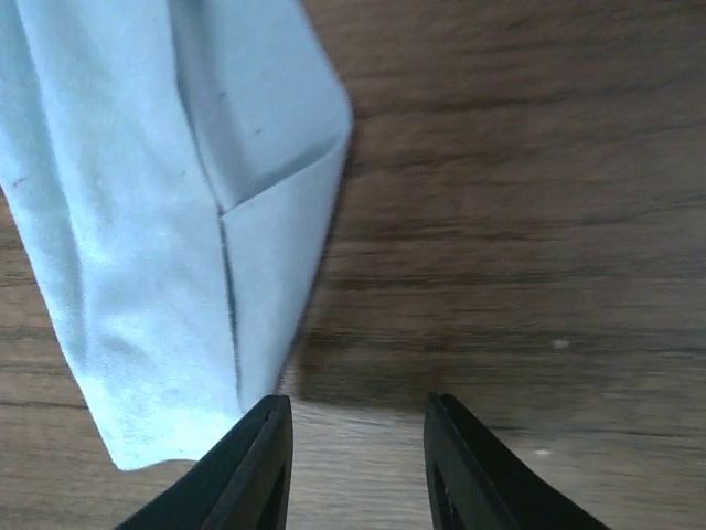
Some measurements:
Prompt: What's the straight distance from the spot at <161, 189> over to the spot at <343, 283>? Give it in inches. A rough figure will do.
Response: 2 in

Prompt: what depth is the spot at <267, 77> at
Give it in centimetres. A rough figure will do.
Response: 8 cm

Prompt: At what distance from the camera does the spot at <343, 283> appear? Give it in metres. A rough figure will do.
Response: 0.09 m

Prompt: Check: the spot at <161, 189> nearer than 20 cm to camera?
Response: yes

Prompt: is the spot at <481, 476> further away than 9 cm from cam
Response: no

